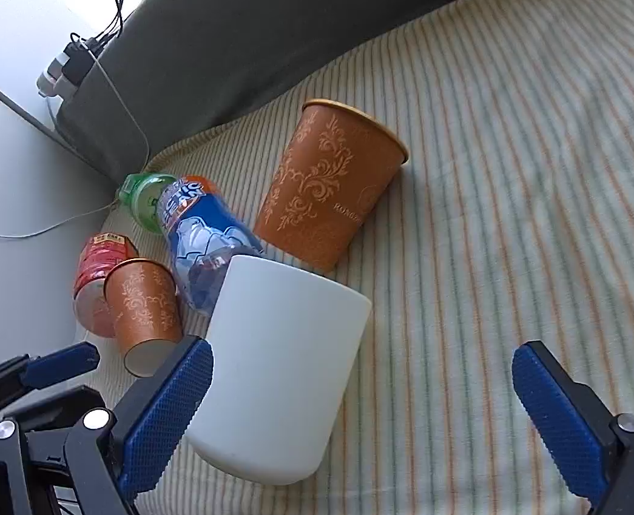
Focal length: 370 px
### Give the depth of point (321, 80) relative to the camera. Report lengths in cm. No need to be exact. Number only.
35

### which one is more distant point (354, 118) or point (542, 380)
point (354, 118)

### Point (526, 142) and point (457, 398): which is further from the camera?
point (526, 142)

